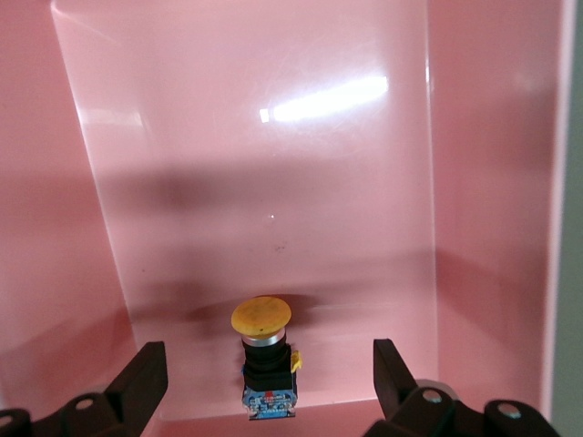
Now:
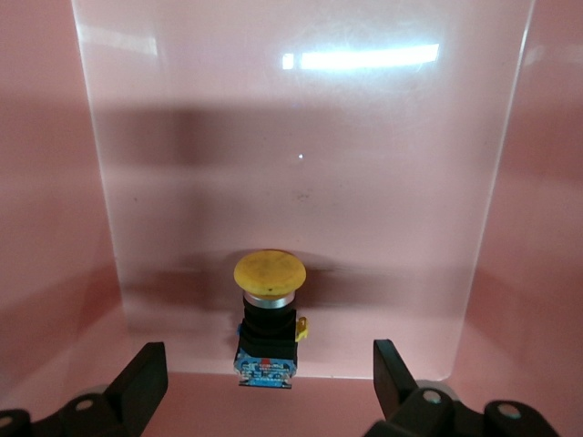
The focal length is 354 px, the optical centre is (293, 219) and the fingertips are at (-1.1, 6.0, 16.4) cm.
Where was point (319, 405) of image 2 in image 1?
[323, 429]
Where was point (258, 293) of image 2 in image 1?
[252, 334]
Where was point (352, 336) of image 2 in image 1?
[344, 362]
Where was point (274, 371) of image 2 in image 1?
[278, 402]
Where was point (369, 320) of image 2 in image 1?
[356, 344]
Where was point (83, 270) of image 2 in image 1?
[99, 318]
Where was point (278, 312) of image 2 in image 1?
[273, 348]
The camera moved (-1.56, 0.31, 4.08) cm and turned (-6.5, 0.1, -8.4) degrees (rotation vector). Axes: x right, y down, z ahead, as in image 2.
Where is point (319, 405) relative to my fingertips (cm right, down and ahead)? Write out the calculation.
In image 1: (323, 429)
Lens distortion: small
Corrected for the turn = (323, 429) rotated by (6.5, -0.1, 8.4) degrees = (294, 380)
Parallax in x = 294 - 319 = -25 px
Pixels from centre = 294 - 293 = 1 px
Depth = (focal length × move right - pixels from centre × move ahead) / parallax = (354 × (-1.56) - 1 × 4.08) / (-25) = (-552.24 - 4.08) / (-25) = -556.32 / (-25) = 22.3 cm
Right of the camera = (x - centre x) × depth / focal length = (319 - 293) × 22.3 / 354 = 1.6 cm
Down from the camera = (y - centre y) × depth / focal length = (405 - 219) × 22.3 / 354 = 11.7 cm
Offset = (right, down, depth) - fingertips = (1.6, 11.7, 22.3) - (-1.1, 6.0, 16.4) = (2.7, 5.7, 5.9) cm
If I closed now, would that point be between the fingertips? no
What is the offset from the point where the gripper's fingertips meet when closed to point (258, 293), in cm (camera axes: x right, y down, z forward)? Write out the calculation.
In image 1: (252, 334)
Lens distortion: small
Corrected for the turn = (252, 334) rotated by (6.5, -0.1, 8.4) degrees = (240, 284)
Parallax in x = 240 - 258 = -18 px
Pixels from centre = 240 - 293 = -53 px
Depth = (focal length × move right - pixels from centre × move ahead) / parallax = (354 × (-1.56) - (-53) × 4.08) / (-18) = (-552.24 - (-216.24)) / (-18) = -336 / (-18) = 18.7 cm
Right of the camera = (x - centre x) × depth / focal length = (258 - 293) × 18.7 / 354 = -1.8 cm
Down from the camera = (y - centre y) × depth / focal length = (293 - 219) × 18.7 / 354 = 3.9 cm
Offset = (right, down, depth) - fingertips = (-1.8, 3.9, 18.7) - (-1.1, 6.0, 16.4) = (-0.7, -2.1, 2.3) cm
If I closed now, would that point be between the fingertips? no
